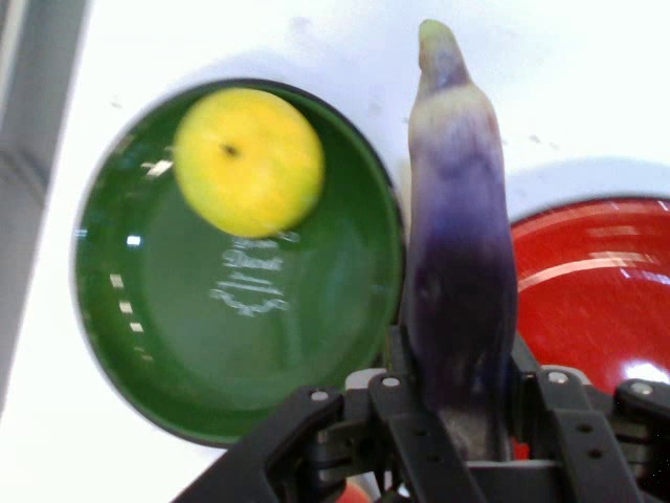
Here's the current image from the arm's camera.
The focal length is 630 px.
Locate the eggplant and estimate the distance from the camera (centimetres).
Answer:
(x=460, y=252), 14.5 cm
Point to the green plate, then give the depth in centimetres.
Answer:
(x=158, y=346), 42.2 cm
Locate a red plate and estimate the distance from the camera (centimetres).
Answer:
(x=597, y=304), 34.4 cm
At which pixel can you see a yellow fruit, and how far away, in centimetres?
Answer:
(x=248, y=160), 34.0 cm
